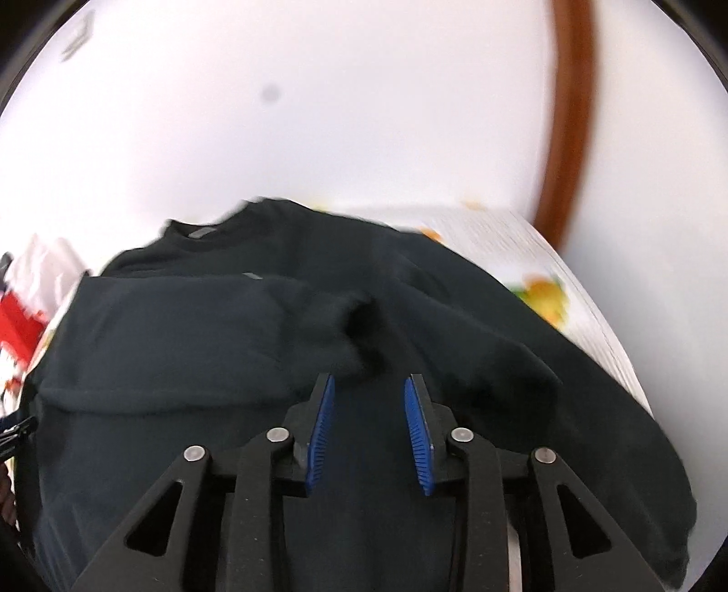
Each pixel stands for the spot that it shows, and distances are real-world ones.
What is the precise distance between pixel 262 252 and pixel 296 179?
0.141 m

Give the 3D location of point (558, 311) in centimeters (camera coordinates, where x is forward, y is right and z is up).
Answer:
(23.5, 19.1, -0.3)

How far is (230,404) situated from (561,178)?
0.512m

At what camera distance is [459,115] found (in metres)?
0.318

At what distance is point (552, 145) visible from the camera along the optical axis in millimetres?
308

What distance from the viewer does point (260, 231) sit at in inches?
13.97

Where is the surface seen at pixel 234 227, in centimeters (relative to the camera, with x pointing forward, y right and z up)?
(36.5, -19.5, 11.8)

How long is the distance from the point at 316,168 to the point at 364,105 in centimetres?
11.9

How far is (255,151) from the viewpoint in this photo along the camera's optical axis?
1.153 ft

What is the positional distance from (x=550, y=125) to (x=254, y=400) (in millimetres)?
519

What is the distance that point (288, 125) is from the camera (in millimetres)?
331

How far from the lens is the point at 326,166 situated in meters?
0.377

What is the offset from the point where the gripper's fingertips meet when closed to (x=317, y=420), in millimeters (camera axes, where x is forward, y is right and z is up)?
(-45, -17, 1)

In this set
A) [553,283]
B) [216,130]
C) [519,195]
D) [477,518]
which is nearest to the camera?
[477,518]

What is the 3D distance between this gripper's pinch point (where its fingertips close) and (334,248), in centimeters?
22.1

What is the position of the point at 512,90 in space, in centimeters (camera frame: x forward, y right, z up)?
(27.9, 21.3, 32.2)

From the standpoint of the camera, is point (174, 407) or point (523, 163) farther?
point (523, 163)

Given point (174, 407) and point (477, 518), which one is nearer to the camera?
point (477, 518)

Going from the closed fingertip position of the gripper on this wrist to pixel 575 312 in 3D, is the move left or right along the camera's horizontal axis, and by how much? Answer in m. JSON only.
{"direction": "right", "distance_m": 0.214}

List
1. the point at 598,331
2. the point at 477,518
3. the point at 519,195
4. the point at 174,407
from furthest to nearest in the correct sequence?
the point at 519,195 > the point at 598,331 > the point at 174,407 > the point at 477,518

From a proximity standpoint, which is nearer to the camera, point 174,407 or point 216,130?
point 174,407

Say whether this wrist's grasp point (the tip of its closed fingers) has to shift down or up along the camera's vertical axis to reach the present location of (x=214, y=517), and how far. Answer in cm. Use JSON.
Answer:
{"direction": "down", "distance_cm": 1.8}

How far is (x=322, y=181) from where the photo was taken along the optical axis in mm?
392

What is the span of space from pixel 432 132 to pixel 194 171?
38.1cm

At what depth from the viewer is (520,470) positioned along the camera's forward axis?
62 millimetres

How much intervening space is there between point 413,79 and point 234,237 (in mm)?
338

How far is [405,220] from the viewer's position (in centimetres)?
36.8
